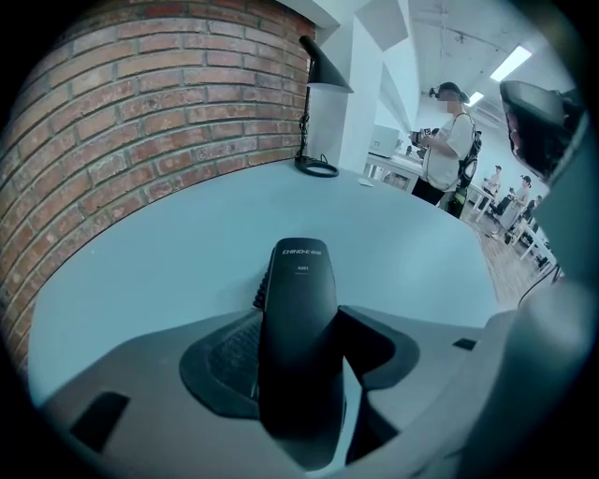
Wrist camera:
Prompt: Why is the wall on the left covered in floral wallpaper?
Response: It isn't; it's a brick wall.

Prompt: How far off is point [297, 126] from the black handset at [300, 280]?
Response: 71 centimeters

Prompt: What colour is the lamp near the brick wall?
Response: It's black.

Prompt: Camera distance of the black handset at [300, 280]?
Response: 9 centimeters

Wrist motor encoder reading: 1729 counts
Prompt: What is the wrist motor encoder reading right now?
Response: The wrist motor encoder reads 1729 counts.

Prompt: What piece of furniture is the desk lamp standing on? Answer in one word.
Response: Table

